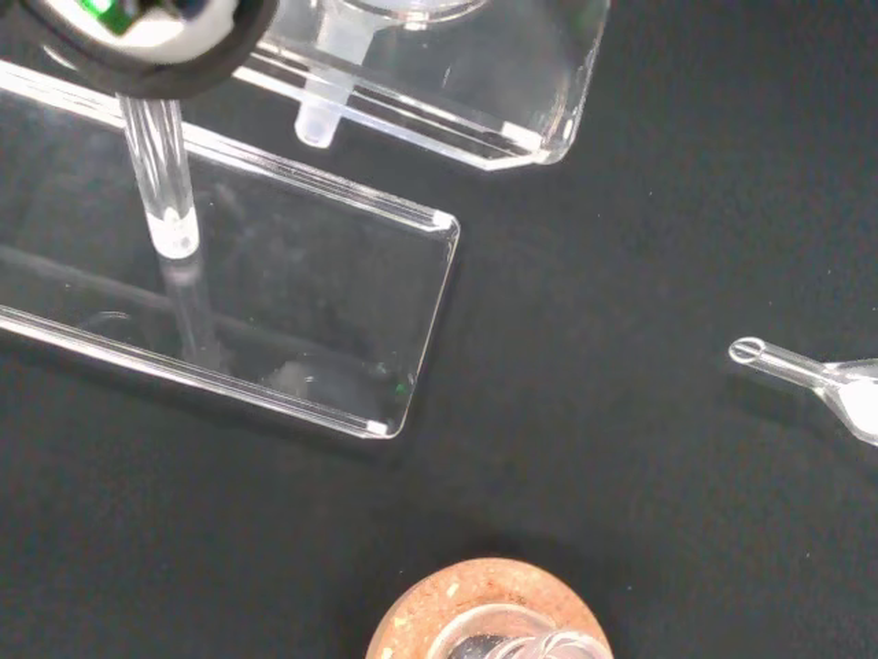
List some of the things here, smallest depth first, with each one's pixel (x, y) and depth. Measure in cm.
- round cork ring: [410, 626]; 26.4 cm
- clear rectangular plastic tray: [307, 294]; 31.9 cm
- clear glass funnel: [849, 389]; 34.6 cm

